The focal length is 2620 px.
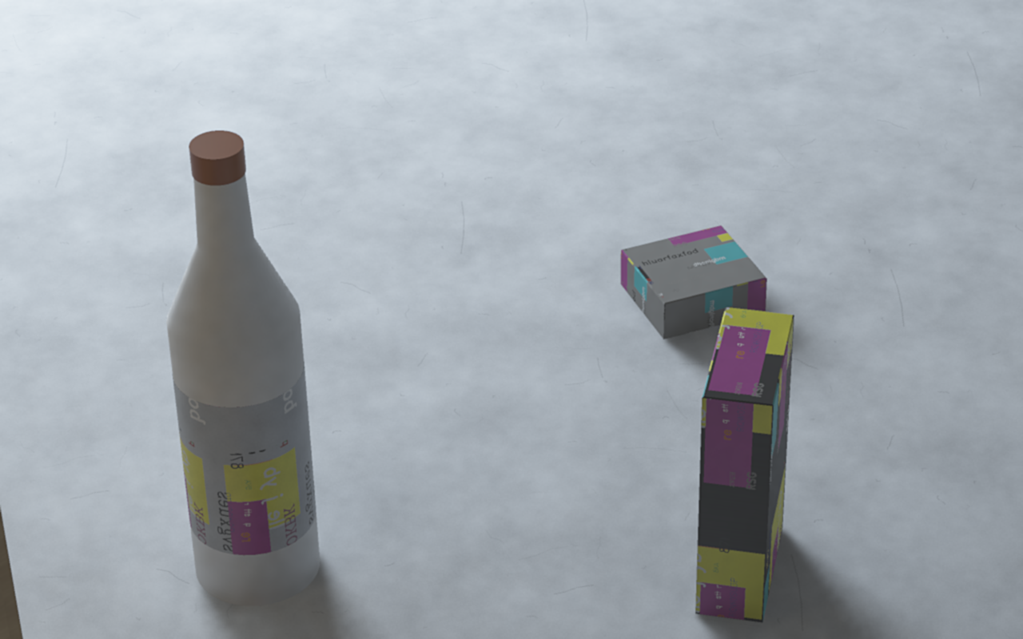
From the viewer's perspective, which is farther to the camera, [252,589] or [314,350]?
[314,350]

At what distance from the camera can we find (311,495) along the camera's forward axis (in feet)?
5.10

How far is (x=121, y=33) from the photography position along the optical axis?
2.14m

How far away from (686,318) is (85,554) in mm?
441

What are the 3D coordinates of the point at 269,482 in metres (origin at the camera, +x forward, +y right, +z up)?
(1.515, -0.140, -0.094)

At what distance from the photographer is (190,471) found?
5.005ft

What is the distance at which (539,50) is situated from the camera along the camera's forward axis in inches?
82.75

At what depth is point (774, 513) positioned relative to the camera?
153.6 centimetres

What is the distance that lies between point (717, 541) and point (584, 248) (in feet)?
1.32

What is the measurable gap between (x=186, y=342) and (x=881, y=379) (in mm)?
508

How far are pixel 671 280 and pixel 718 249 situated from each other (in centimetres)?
5.1

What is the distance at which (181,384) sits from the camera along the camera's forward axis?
148.8 cm

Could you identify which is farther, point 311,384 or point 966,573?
point 311,384

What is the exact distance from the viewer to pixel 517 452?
1.68 meters

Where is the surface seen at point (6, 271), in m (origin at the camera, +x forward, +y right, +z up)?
(1.860, -0.359, 0.034)

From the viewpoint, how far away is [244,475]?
1.51 metres

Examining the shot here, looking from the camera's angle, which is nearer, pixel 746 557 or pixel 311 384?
pixel 746 557
